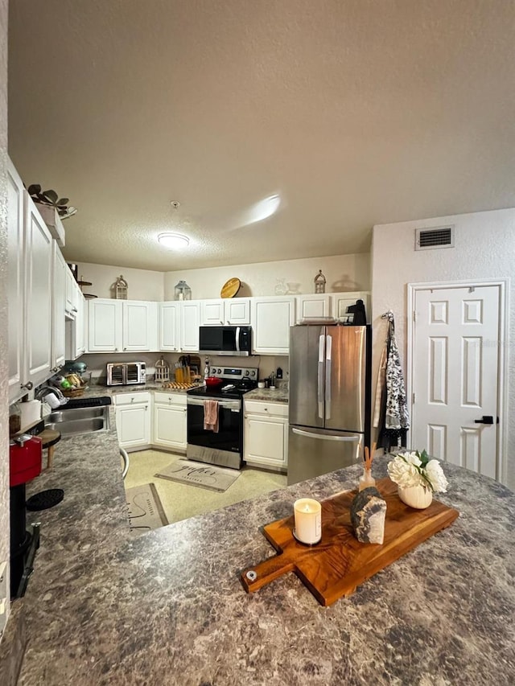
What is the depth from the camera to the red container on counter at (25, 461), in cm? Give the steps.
Edge pixels: (25, 435), (25, 483)
Real span parallel to the image plane ≈ 16.5 cm
Span in the image = 483 − 435 = 48 px
Focal length ≈ 270 px
Depth = focal length × real span ÷ span in the image = 270 × 16.5 ÷ 48 = 92.8 cm
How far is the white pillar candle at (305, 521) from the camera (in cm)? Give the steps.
Edge pixels: (307, 497), (307, 545)
Real span parallel to the image plane ≈ 16.0 cm
Span in the image = 545 − 497 = 48 px
Depth = focal length × real span ÷ span in the image = 270 × 16.0 ÷ 48 = 90.0 cm
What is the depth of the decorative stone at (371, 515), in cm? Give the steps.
Edge pixels: (371, 486), (365, 543)
Real span parallel to the image plane ≈ 19.5 cm
Span in the image = √((371 − 365)² + (543 − 486)²) = 57 px
Depth = focal length × real span ÷ span in the image = 270 × 19.5 ÷ 57 = 92.4 cm
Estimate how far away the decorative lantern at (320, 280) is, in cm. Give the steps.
Edge pixels: (320, 269), (320, 293)
Real span parallel to the image plane ≈ 32.1 cm
Span in the image = 293 − 269 = 24 px
Depth = focal length × real span ÷ span in the image = 270 × 32.1 ÷ 24 = 361.1 cm
